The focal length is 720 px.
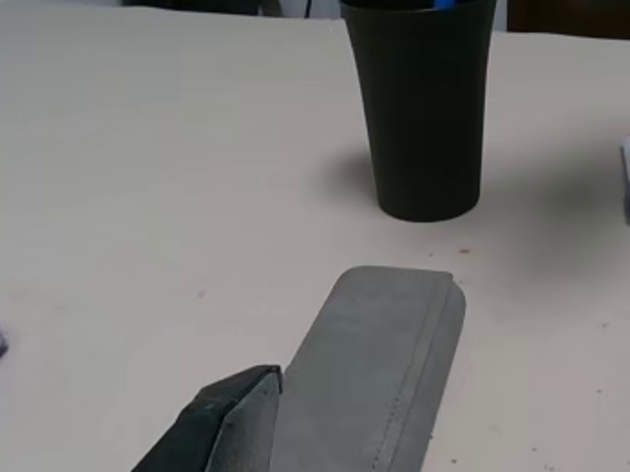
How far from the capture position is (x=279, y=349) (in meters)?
0.31

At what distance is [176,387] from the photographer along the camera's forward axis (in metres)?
0.30

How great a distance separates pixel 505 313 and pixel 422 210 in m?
0.10

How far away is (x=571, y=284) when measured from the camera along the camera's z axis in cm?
31.9

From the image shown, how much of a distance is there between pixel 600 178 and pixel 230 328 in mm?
236

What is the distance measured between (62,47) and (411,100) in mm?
595

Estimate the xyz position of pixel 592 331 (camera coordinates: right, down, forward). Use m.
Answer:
(0.118, 0.040, 0.287)

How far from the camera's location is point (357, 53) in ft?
1.19

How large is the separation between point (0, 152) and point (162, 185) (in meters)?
0.16

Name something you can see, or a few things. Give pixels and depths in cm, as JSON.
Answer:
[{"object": "black cup", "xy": [419, 96], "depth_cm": 35.0}]

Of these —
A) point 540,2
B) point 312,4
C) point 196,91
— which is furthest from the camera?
point 312,4

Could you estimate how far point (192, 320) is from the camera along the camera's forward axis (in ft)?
1.11

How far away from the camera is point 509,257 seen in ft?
1.14

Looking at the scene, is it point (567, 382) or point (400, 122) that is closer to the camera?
point (567, 382)

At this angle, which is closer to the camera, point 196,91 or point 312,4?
point 196,91

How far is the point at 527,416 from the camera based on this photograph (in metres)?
0.25

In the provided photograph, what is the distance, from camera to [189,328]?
1.091 ft

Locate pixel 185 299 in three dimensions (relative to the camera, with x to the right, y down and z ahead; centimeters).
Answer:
(-6.2, 3.1, 35.5)
